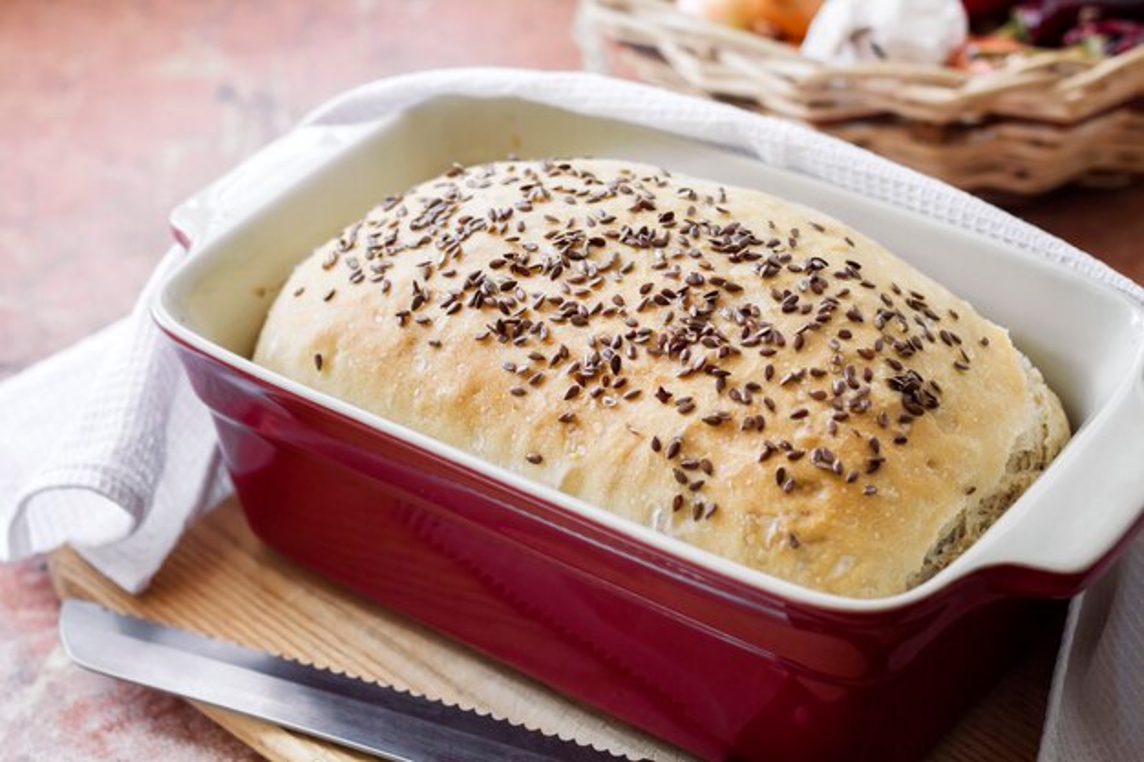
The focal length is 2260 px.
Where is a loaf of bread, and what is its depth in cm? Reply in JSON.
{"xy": [682, 362], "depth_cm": 58.1}
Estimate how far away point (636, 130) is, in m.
0.706
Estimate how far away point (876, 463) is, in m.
0.555
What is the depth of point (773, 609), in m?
0.524
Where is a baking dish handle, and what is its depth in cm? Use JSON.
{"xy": [258, 181], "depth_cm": 70.4}
